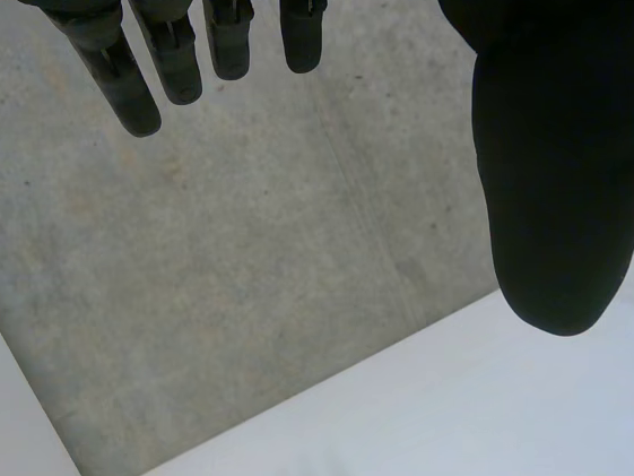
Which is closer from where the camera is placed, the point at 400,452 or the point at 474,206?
the point at 400,452

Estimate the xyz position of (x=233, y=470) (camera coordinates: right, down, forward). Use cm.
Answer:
(-11.1, 30.9, 58.3)

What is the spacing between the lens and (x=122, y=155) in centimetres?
65.8

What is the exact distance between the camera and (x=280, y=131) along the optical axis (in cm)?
69.9

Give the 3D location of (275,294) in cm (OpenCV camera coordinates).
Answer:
(-6.7, 9.0, 71.1)

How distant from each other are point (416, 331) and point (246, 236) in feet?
1.078

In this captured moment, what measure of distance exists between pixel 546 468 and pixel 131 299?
22.55 inches

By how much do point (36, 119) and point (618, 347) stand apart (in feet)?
2.663

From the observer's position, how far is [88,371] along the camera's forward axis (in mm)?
667

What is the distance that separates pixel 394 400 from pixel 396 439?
0.080 m

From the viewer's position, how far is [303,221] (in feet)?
2.339

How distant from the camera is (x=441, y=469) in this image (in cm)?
42.9

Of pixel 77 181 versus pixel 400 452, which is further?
pixel 77 181

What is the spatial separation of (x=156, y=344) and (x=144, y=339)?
20 millimetres

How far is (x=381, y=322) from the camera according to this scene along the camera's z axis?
747 millimetres

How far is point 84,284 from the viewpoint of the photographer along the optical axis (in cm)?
65.9

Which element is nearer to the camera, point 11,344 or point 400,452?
point 400,452

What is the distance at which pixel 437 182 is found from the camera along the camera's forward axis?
751 mm

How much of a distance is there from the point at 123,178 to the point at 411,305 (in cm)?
50.3

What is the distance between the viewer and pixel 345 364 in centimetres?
73.7

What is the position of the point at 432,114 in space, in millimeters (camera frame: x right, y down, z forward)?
(193, -207, 743)
